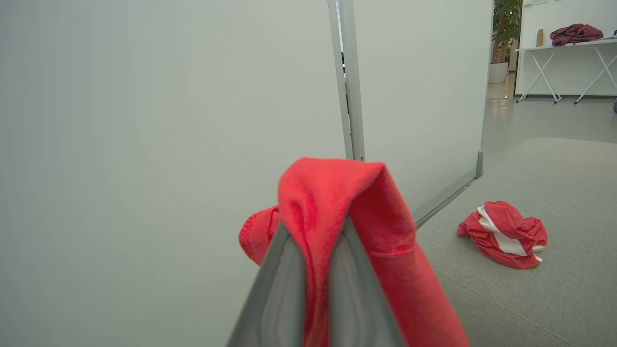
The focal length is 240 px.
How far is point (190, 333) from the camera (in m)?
0.557
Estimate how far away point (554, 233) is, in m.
0.517
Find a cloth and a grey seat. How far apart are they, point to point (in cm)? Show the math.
Cloth: pixel (508, 235), depth ≈ 45.5 cm
Grey seat: pixel (543, 306), depth ≈ 39.5 cm
Gap in the image plane ≈ 11.7 cm
Depth gap = 45.5 − 39.5 = 6.0 cm
Straight-line distance = √(gap in the image plane² + depth gap²) = √(11.7² + 6.0²) = 13.1 cm
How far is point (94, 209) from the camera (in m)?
0.400
